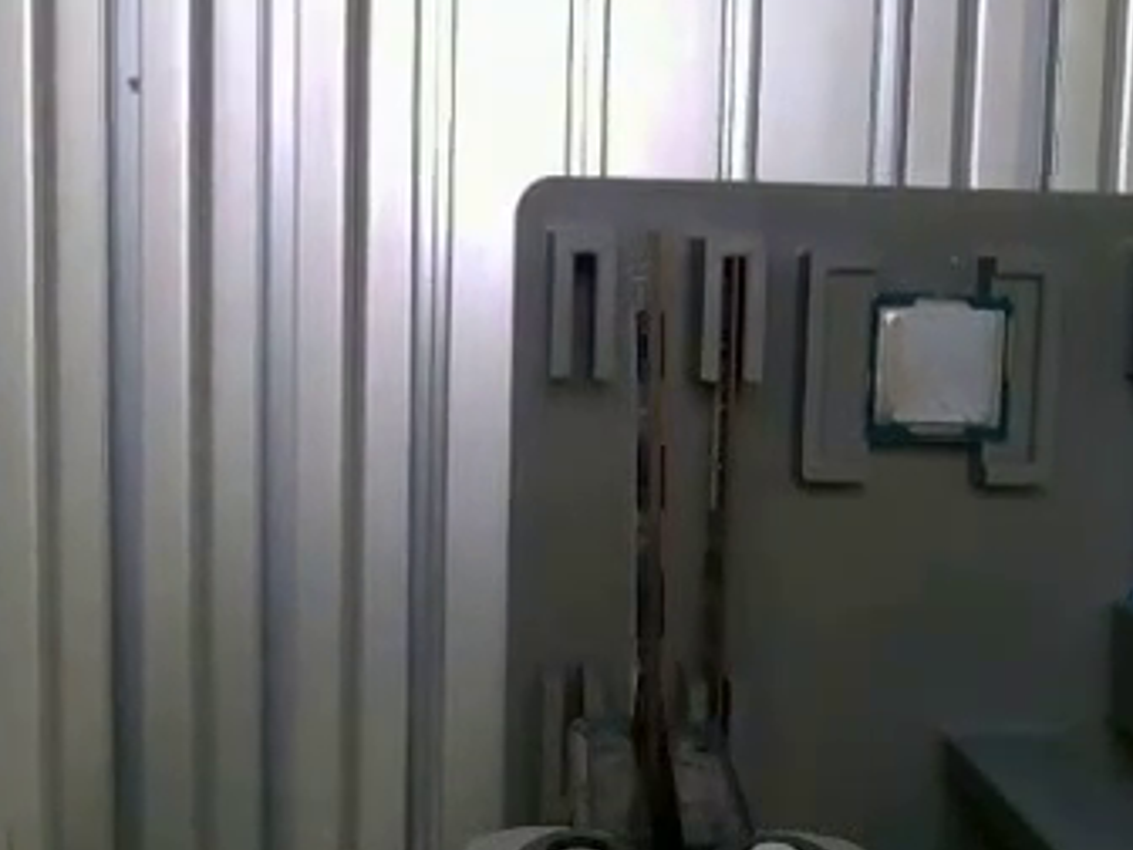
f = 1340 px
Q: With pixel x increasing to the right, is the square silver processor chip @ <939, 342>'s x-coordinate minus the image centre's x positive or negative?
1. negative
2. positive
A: 2. positive
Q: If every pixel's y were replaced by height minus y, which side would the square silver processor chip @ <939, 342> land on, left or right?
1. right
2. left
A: 1. right
